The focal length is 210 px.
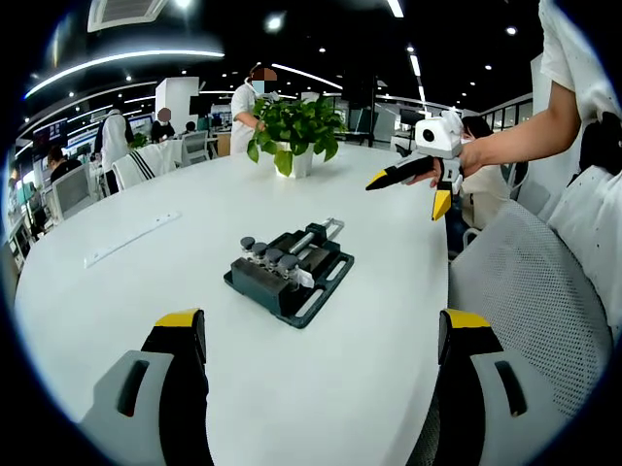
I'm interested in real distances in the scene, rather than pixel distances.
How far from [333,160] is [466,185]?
685 millimetres

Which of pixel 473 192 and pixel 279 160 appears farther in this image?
pixel 473 192

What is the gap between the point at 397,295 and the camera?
10.14 inches

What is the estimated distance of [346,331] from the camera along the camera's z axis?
0.685ft

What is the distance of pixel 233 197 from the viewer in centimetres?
53.9

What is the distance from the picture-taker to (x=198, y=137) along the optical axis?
8.187 ft

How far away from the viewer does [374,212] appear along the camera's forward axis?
49.6cm

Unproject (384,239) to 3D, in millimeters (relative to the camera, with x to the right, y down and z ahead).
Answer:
(127, 26, 386)

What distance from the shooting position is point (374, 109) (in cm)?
169.1

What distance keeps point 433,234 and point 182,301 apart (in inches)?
19.24

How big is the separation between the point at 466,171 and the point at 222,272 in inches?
17.25

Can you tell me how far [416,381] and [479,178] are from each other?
0.951 meters

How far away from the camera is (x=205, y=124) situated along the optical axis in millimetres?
3129

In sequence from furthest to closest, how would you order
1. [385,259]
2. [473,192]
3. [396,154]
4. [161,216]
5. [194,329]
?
[396,154] > [473,192] > [161,216] > [385,259] > [194,329]

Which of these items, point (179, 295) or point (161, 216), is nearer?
point (179, 295)

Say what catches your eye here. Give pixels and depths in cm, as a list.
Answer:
- dark metal vise (302, 282): 23.0 cm
- white worktop (176, 263): 28.3 cm

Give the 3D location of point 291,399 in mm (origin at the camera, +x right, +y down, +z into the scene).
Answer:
(-25, 156, 135)

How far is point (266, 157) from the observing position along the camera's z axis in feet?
3.488
